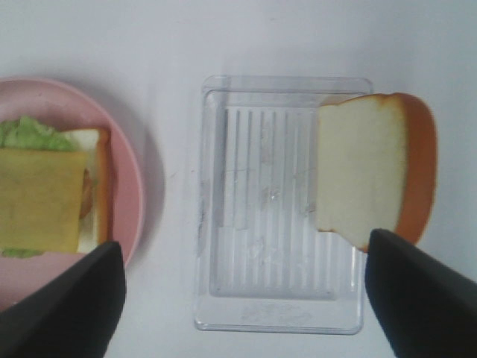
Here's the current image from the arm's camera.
[request] Down or up in the picture: which way must the pink plate at pixel (50, 101) go to end up at the cheese slice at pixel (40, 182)?
(1) down
(2) up
[reply] 1
[request] which direction should the gripper slide sideways so it gets farther from the cheese slice?
(1) right
(2) left
[reply] 1
[request] If someone slid the sandwich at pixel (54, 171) over to the pink plate at pixel (50, 101), would it travel up or down in the frame?
(1) down
(2) up
[reply] 2
